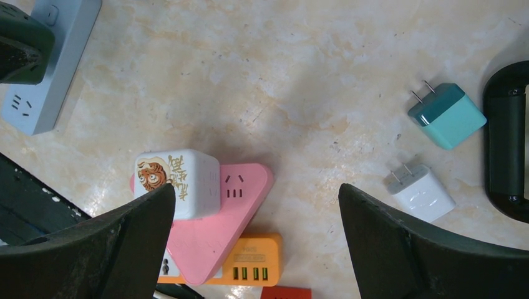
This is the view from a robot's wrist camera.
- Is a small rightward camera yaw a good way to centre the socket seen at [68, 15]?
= no
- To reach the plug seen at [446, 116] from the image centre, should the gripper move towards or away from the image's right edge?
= towards
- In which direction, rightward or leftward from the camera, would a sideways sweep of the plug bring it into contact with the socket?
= leftward
